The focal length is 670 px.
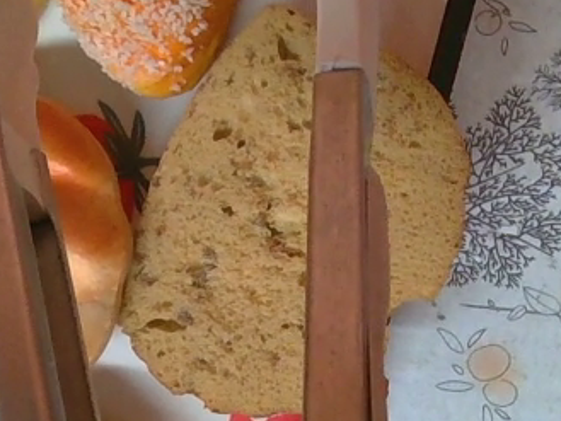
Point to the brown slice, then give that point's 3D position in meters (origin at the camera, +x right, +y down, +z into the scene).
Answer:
(227, 263), at (-0.016, 0.015, 0.192)

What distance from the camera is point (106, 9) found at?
188 millimetres

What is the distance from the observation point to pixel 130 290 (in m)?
0.200

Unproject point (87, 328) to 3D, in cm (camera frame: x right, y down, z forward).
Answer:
(-5.6, 3.4, 18.7)

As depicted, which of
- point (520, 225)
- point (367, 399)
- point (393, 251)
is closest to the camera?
point (367, 399)

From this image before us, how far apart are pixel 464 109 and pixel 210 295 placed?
9.5cm

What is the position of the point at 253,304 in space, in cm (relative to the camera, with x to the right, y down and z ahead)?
(-0.8, 2.7, 18.9)

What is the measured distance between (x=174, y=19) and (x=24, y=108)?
10.0cm

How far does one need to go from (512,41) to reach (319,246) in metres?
0.149

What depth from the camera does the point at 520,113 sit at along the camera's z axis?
0.212 m

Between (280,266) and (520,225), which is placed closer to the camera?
(280,266)

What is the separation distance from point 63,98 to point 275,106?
8.4 cm

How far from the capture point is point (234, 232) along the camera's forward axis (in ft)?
0.629

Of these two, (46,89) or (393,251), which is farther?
(46,89)

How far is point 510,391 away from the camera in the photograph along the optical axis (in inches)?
8.32

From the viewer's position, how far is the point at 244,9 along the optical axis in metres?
0.222

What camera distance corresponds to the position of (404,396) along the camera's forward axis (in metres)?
0.216

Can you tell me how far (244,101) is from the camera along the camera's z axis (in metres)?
0.193
